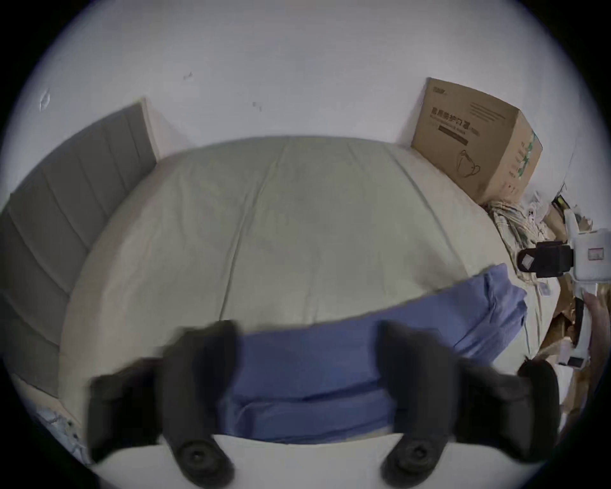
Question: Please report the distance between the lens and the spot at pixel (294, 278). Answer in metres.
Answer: Approximately 0.286 m.

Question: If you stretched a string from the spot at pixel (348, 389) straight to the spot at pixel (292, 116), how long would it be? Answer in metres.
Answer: About 1.003 m, straight-line.

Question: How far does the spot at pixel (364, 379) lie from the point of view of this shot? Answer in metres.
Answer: The depth is 0.184 m.

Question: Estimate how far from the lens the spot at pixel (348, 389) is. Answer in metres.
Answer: Its depth is about 0.181 m.

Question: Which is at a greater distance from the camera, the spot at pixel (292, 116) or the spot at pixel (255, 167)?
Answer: My answer is the spot at pixel (292, 116).

